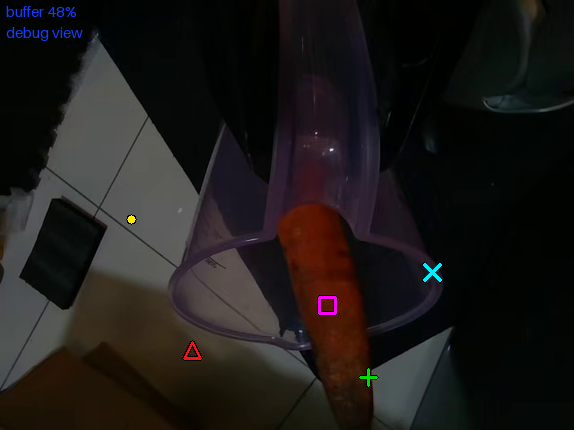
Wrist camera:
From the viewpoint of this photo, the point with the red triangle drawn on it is 811 millimeters away.
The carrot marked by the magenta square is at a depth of 103 millimeters.
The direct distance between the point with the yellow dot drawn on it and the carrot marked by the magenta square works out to 791 millimeters.
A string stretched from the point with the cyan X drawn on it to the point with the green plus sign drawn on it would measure 50 millimeters.
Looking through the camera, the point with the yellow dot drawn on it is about 805 millimeters away.
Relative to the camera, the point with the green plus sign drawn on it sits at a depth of 109 millimeters.
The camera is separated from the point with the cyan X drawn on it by 137 millimeters.
